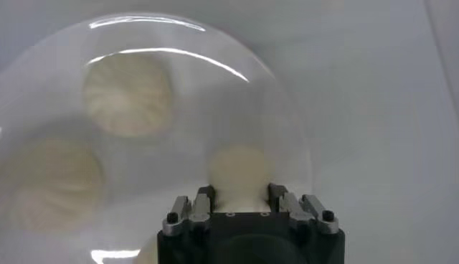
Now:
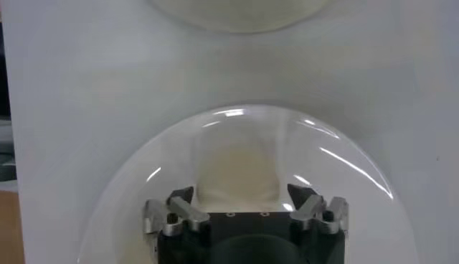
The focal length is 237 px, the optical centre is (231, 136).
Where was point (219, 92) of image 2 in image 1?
[110, 9]
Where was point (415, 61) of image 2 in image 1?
out of view
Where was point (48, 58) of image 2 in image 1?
out of view
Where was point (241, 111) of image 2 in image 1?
[125, 18]
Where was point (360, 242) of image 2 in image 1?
[259, 144]
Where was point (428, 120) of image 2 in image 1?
[322, 31]
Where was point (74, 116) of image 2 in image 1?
out of view
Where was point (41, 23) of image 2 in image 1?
out of view
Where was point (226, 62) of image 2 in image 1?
out of view
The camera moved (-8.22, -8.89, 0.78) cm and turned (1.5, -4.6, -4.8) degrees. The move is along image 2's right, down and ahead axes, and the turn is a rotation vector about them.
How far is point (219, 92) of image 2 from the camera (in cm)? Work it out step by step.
In image 1: (110, 9)
Lens distortion: small
Without the rotation = (110, 9) rotated by (-1.5, 4.6, 4.8) degrees = (145, 13)
Shift in y = 13 − 92 = -79 px
Pixels from centre = 13 − 136 = -123 px
Depth = (focal length × move down − pixels from centre × move ahead) ÷ shift = (237 × (-8.89) − (-123) × 0.78) ÷ (-79) = (-2106.93 − (-95.94)) ÷ (-79) = -2010.99 ÷ (-79) = 25.5 cm
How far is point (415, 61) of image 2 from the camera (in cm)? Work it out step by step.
In image 1: out of view, so can't triangulate
Depth ≈ 26.8 cm
